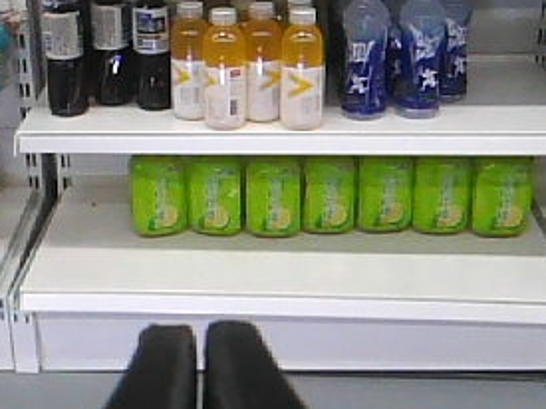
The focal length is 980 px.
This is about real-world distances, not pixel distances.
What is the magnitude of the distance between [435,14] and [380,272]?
437 millimetres

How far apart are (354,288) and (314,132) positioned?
0.273 metres

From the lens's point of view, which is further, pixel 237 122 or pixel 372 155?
pixel 372 155

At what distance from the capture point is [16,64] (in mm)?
1738

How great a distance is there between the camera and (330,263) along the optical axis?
169.8cm

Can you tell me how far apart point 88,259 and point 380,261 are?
1.654 ft

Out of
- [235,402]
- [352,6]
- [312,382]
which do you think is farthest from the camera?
[312,382]

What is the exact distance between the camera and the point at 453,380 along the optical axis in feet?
5.511

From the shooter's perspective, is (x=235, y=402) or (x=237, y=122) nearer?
(x=235, y=402)

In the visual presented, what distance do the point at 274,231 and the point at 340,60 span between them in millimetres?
327

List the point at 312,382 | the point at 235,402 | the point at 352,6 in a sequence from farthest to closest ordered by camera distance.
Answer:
the point at 312,382
the point at 352,6
the point at 235,402

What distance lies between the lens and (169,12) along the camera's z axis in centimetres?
156.2

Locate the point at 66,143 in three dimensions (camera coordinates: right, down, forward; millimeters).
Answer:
(-330, -96, 1546)

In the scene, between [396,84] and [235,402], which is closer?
[235,402]

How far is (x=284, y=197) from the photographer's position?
172.1 centimetres

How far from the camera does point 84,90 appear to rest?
1.605 meters

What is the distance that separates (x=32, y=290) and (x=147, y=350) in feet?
5.148

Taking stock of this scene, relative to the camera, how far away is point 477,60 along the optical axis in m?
1.819

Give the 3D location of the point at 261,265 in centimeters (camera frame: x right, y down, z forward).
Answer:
(-2.2, 10.4, 169.1)

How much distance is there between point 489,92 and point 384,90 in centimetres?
21.1

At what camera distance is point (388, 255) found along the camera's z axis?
171.7 cm

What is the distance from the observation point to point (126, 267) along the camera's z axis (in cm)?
168.3

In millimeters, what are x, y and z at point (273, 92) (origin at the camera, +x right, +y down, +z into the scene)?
(-1, -175, 1532)
